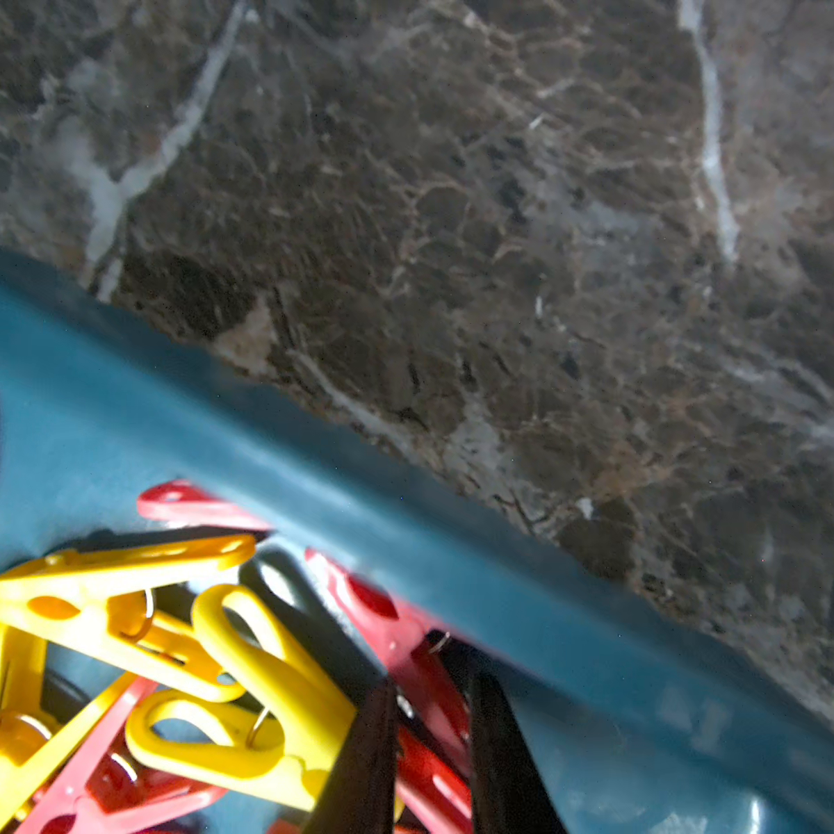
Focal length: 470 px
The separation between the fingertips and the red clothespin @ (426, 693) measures 0.1 cm.
